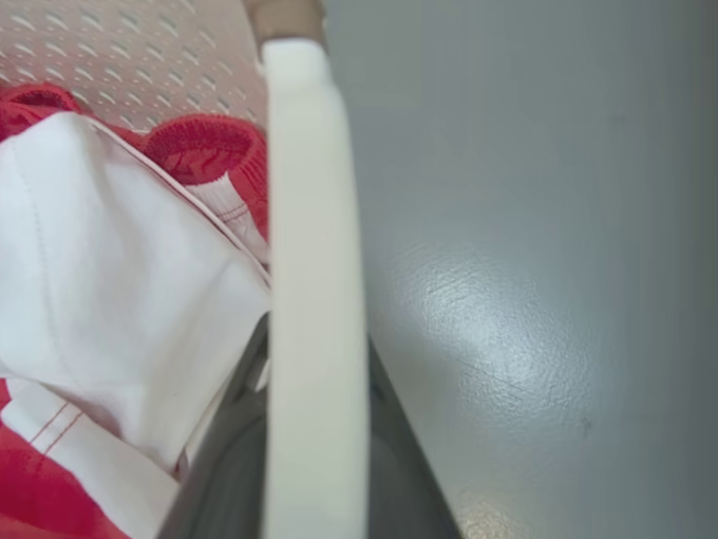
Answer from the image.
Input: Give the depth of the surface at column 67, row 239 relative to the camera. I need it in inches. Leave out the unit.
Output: 5.5
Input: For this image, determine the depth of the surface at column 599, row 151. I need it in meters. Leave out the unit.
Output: 0.212
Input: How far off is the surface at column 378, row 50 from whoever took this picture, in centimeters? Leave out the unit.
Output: 21.9
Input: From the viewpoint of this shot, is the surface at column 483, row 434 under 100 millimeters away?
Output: no
